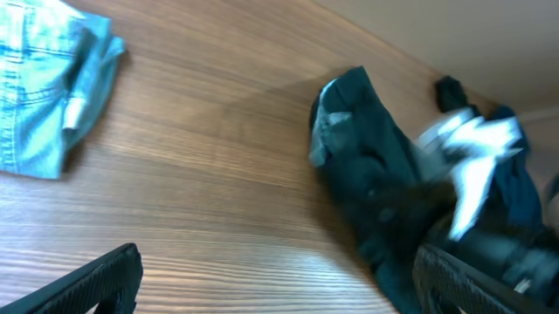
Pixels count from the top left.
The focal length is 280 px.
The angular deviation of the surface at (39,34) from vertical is 67 deg.
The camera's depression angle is 59 deg.
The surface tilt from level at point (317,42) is 0 deg.
